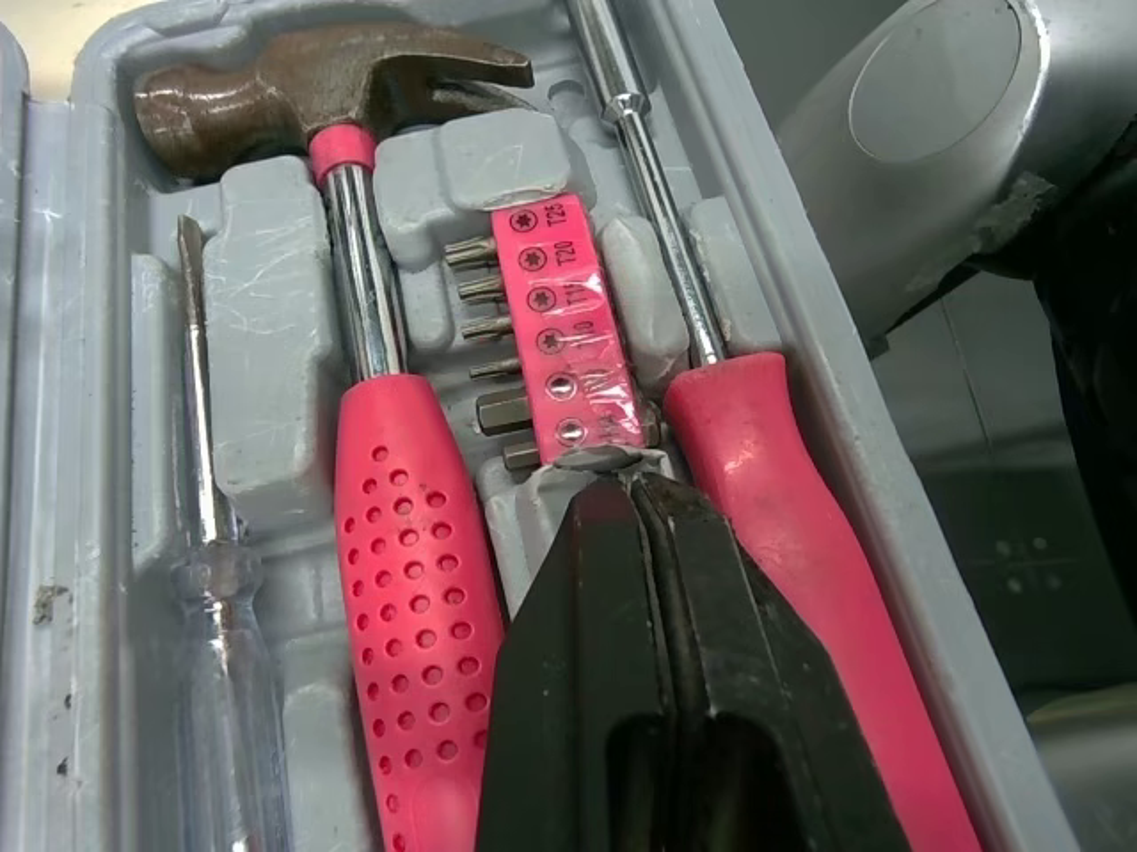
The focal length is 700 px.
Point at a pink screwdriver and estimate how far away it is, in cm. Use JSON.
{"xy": [800, 515], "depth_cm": 9.1}
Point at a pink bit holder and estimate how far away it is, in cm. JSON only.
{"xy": [551, 329], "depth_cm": 10.3}
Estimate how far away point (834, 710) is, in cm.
5.9
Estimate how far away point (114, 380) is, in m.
0.102
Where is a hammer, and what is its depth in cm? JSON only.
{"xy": [338, 107], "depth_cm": 11.7}
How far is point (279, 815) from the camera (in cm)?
9.4
